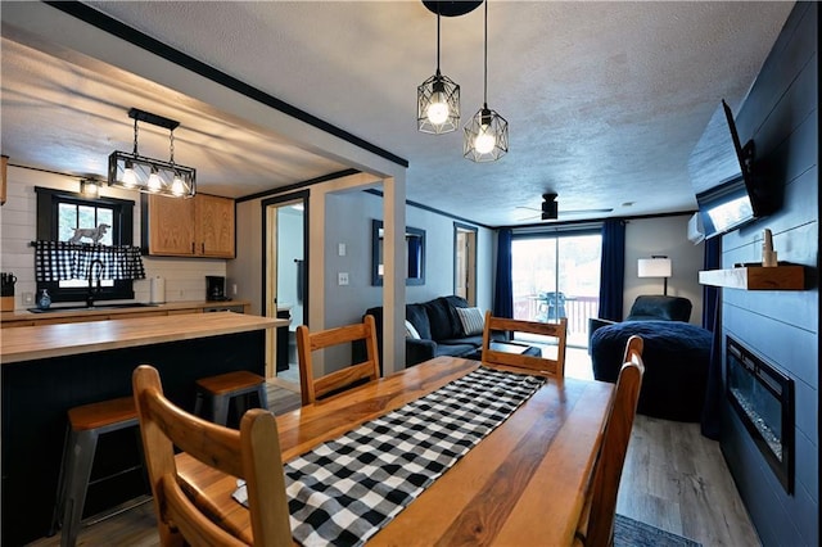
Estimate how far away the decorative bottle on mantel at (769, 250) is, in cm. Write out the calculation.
Edge pixels: (769, 228), (769, 266)
Actual span ~ 14.8 cm
Span in the image = 266 - 228 = 38 px
Focal length ~ 360 px
Depth = focal length * actual span / span in the image = 360 * 14.8 / 38 = 140.2 cm
